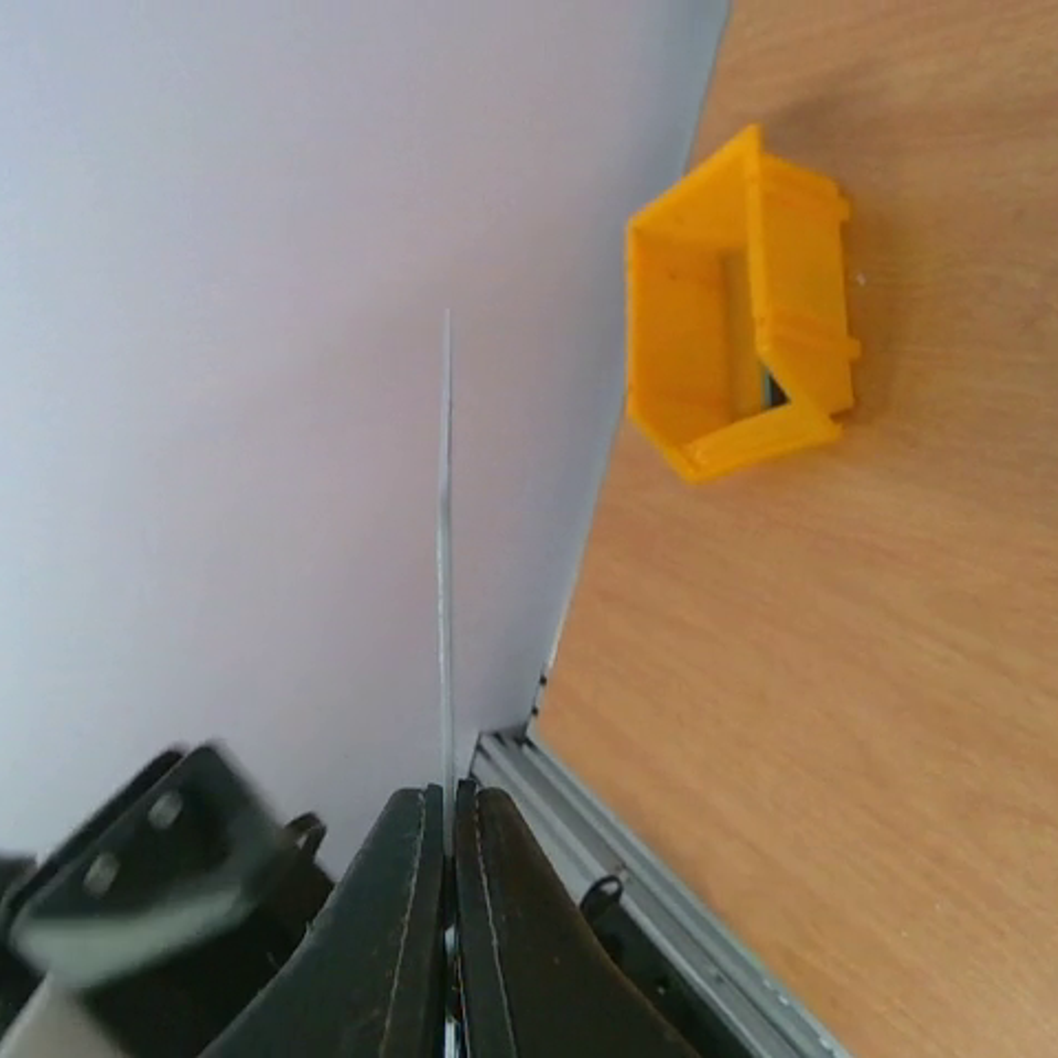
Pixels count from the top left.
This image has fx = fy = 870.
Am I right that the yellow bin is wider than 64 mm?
Yep
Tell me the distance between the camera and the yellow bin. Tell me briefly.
474 mm, roughly.
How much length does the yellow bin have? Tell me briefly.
Roughly 193 mm at its longest.
